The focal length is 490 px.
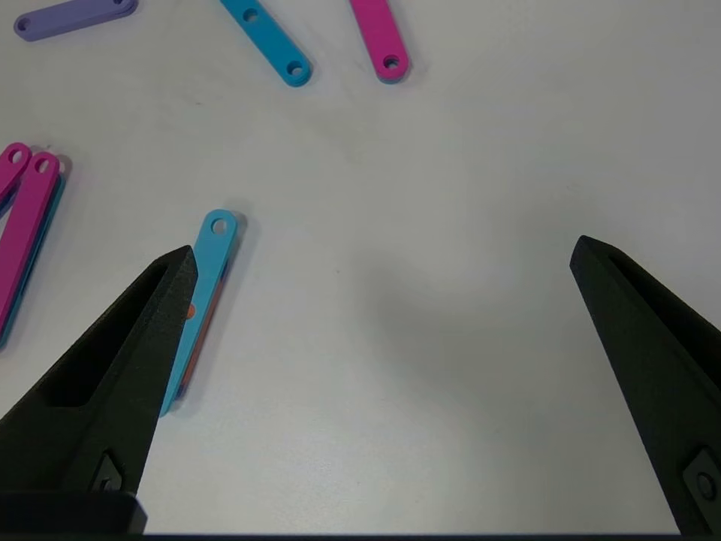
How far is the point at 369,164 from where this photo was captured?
0.925ft

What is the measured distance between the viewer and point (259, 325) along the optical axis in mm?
269

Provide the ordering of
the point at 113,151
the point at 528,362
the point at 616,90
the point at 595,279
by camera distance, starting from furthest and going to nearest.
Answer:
the point at 113,151 → the point at 616,90 → the point at 528,362 → the point at 595,279

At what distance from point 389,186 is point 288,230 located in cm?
6.2

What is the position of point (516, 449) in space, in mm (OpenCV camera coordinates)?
(76, 88, 239)

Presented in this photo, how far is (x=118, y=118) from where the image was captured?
310mm

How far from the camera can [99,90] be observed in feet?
1.040

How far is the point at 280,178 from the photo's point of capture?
28.7 centimetres

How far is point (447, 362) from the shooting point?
9.95 inches

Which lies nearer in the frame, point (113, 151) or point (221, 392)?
point (221, 392)

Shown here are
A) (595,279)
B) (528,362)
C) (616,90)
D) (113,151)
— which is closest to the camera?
(595,279)

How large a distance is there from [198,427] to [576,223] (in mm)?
229

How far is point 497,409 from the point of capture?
0.245 meters

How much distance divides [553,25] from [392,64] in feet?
0.312

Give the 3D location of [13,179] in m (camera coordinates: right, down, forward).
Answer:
(-0.216, -0.056, 0.296)

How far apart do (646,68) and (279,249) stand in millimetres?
227

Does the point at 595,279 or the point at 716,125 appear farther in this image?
the point at 716,125

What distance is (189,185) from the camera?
293mm

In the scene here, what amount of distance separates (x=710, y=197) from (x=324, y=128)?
21.0 cm

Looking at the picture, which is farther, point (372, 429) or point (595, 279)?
point (372, 429)

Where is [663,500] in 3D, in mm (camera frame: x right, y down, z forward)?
(140, 107, 227)

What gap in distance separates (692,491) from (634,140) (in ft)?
0.766

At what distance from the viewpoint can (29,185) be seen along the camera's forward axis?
293mm
